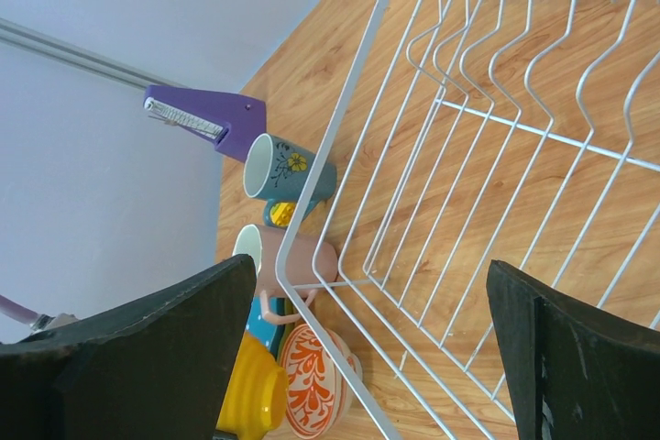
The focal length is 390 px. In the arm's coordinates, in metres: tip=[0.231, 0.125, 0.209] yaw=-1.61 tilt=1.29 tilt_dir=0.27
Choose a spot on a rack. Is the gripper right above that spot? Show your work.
Rack: pixel (546, 174)
Going straight down, the gripper lands at: (582, 295)
Gap right in the picture ~ -0.015 m
Gap up in the picture ~ 0.095 m
Picture right, in the arm's axes = (cos(yaw), sin(yaw)) = (cos(-1.61), sin(-1.61)) = (-0.039, -0.999)
Picture up, in the arm's axes = (-sin(yaw), cos(yaw)) = (0.999, -0.039)
Move = gap right * picture right + gap up * picture up = -0.015 * (-0.039, -0.999) + 0.095 * (0.999, -0.039) = (0.095, 0.011) m
Target = tip + move = (0.231, 0.125) + (0.095, 0.011) = (0.326, 0.136) m
Distance to move = sqrt(0.095**2 + 0.011**2) = 0.096 m
Lined up (within 0.02 m)? 0.096 >= 0.02, so no
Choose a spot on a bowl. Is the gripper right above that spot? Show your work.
Bowl: pixel (319, 401)
Going straight down, the gripper lands at: (582, 295)
Gap right in the picture ~ -0.242 m
Gap up in the picture ~ -0.090 m
Picture right, in the arm's axes = (cos(yaw), sin(yaw)) = (cos(-1.61), sin(-1.61)) = (-0.039, -0.999)
Picture up, in the arm's axes = (-sin(yaw), cos(yaw)) = (0.999, -0.039)
Move = gap right * picture right + gap up * picture up = -0.242 * (-0.039, -0.999) + (-0.090) * (0.999, -0.039) = (-0.080, 0.245) m
Target = tip + move = (0.231, 0.125) + (-0.080, 0.245) = (0.151, 0.370) m
Distance to move = sqrt((-0.080)**2 + 0.245**2) = 0.258 m
Lined up (within 0.02 m)? 0.258 >= 0.02, so no
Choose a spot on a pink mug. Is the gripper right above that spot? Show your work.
Pink mug: pixel (258, 242)
Going straight down, the gripper lands at: (582, 295)
Gap right in the picture ~ -0.307 m
Gap up in the picture ~ 0.074 m
Picture right, in the arm's axes = (cos(yaw), sin(yaw)) = (cos(-1.61), sin(-1.61)) = (-0.039, -0.999)
Picture up, in the arm's axes = (-sin(yaw), cos(yaw)) = (0.999, -0.039)
Move = gap right * picture right + gap up * picture up = -0.307 * (-0.039, -0.999) + 0.074 * (0.999, -0.039) = (0.086, 0.304) m
Target = tip + move = (0.231, 0.125) + (0.086, 0.304) = (0.317, 0.429) m
Distance to move = sqrt(0.086**2 + 0.304**2) = 0.316 m
Lined up (within 0.02 m)? 0.316 >= 0.02, so no
